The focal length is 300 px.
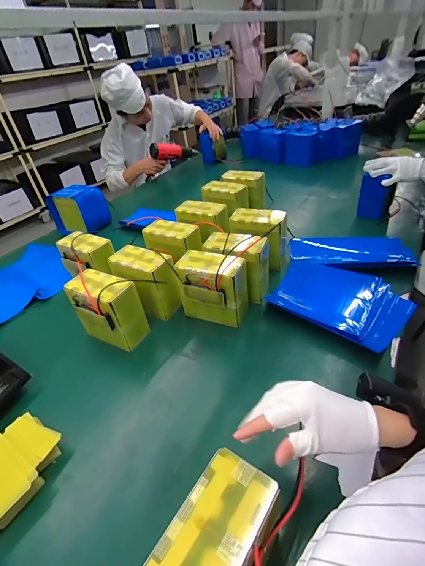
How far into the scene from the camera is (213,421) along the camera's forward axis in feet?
1.70

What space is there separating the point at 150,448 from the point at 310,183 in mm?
1285

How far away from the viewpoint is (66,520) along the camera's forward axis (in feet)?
1.38

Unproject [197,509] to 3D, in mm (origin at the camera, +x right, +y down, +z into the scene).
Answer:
(-14, 220, 290)

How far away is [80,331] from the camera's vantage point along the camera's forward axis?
0.72 m

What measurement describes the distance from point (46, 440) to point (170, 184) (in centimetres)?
161.5

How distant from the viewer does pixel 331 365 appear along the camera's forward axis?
58.0 centimetres

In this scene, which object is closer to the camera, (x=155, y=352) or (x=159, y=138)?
(x=155, y=352)

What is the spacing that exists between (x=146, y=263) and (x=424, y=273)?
29.82 inches

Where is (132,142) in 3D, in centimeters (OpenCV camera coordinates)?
(-46.1, -81.0, 172.4)

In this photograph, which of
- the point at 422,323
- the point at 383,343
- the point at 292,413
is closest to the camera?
the point at 292,413

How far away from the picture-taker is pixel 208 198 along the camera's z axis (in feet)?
3.30

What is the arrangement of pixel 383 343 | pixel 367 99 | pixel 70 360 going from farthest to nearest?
pixel 367 99, pixel 70 360, pixel 383 343

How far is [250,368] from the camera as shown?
0.60 meters

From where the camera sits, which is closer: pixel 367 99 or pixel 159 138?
pixel 159 138

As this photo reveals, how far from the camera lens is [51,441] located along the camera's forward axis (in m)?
0.48

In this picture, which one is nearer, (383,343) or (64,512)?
(64,512)

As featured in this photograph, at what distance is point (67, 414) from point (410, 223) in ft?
3.44

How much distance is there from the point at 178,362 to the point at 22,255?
83.6 cm

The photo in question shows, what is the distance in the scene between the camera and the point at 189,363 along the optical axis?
2.045ft

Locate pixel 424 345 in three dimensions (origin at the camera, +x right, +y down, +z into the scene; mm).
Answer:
(1055, 313, 1485)

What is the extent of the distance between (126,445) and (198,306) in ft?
1.01

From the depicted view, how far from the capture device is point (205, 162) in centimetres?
177.4
